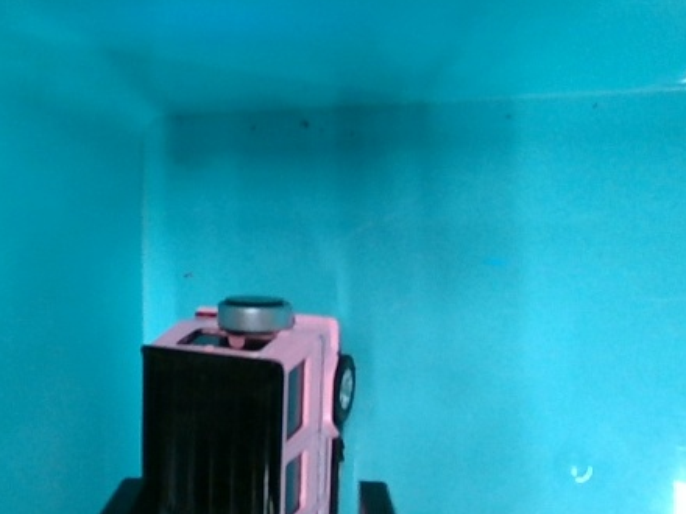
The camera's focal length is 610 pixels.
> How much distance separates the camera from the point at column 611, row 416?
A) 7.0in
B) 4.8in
A)
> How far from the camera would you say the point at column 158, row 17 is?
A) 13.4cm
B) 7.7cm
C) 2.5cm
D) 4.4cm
A)
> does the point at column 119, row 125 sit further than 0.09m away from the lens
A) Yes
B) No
A)
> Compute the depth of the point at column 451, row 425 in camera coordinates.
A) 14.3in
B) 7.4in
B)
